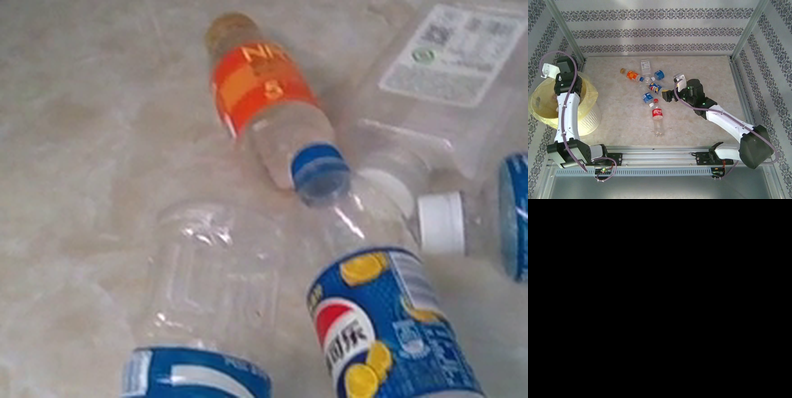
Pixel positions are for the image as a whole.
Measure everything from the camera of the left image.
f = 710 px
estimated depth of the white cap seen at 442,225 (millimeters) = 339
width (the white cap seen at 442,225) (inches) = 0.8
